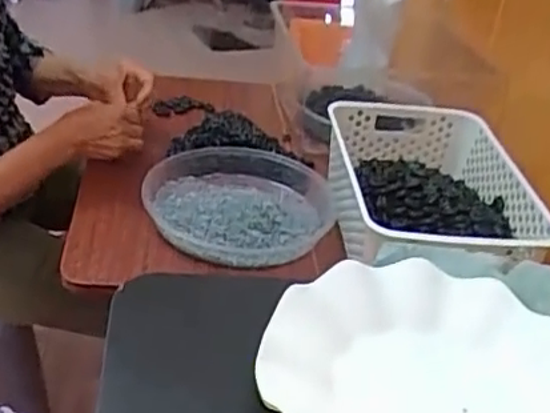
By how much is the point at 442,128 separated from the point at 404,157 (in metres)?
0.066

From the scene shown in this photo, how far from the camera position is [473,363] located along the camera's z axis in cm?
43.1

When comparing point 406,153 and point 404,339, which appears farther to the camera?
point 406,153

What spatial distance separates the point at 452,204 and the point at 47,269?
0.559 m

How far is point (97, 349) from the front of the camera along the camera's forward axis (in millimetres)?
1152

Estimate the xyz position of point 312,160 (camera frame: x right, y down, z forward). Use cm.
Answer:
(5.8, -7.1, 115.3)

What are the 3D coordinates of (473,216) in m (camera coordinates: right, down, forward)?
(0.229, 0.012, 0.867)

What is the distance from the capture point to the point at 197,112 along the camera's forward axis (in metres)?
1.298

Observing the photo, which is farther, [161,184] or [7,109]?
[7,109]

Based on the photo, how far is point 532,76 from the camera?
110.6cm

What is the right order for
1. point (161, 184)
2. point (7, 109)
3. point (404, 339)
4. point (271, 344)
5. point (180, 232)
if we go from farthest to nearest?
point (7, 109) → point (161, 184) → point (180, 232) → point (404, 339) → point (271, 344)

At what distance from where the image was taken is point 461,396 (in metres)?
0.413

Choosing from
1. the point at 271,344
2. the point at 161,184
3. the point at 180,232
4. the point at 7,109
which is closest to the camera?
the point at 271,344

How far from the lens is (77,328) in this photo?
44.21 inches

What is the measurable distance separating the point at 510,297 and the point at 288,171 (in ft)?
2.053

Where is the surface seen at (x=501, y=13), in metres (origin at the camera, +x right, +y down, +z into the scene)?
(0.307, -0.261, 1.022)

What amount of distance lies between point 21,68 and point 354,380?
1055 millimetres

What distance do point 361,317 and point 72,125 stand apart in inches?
27.12

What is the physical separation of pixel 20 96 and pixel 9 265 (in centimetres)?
37.8

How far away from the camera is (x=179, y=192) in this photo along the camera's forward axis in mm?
977

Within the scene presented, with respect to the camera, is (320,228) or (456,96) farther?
(456,96)

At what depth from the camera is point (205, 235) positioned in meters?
0.895

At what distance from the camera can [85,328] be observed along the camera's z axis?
1123 mm
